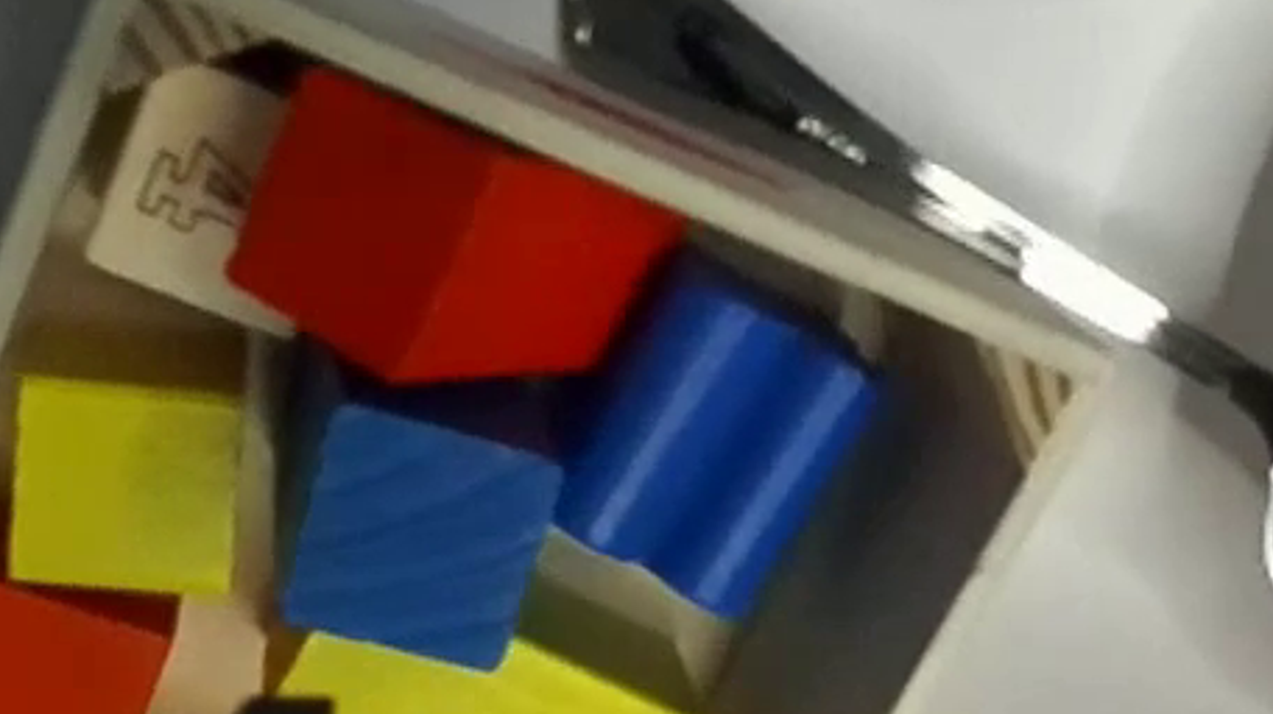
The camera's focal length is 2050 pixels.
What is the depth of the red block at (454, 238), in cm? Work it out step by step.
True size ≈ 3.0 cm
Endpoints: (396, 381), (495, 141)
Apparent size = √((495 - 396)² + (381 - 141)²) = 260 px
Distance from the camera = focal length · true size / apparent size = 2050 · 3.0 / 260 = 23.7 cm
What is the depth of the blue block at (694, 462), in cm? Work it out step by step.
True size ≈ 4.1 cm
Endpoints: (634, 563), (789, 305)
Apparent size = √((789 - 634)² + (563 - 305)²) = 301 px
Distance from the camera = focal length · true size / apparent size = 2050 · 4.1 / 301 = 27.9 cm
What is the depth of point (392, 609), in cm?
25.6
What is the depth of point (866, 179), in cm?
29.5
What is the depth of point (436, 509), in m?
0.252
